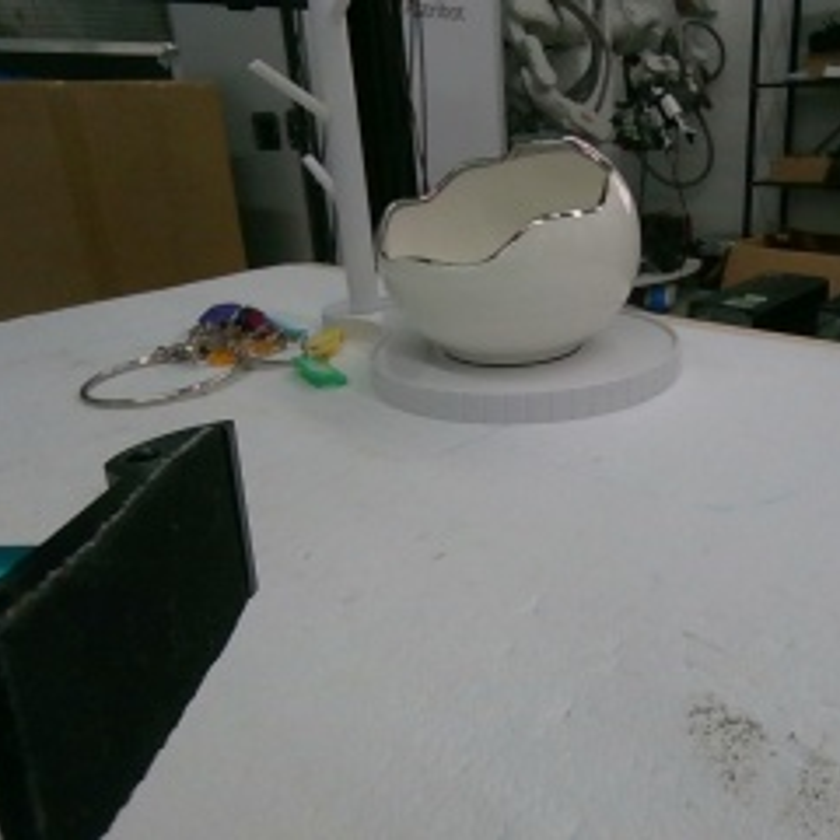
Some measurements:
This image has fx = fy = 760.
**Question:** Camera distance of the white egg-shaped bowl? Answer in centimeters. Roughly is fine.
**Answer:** 33cm

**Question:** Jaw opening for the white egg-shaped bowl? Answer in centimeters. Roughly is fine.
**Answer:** 12cm

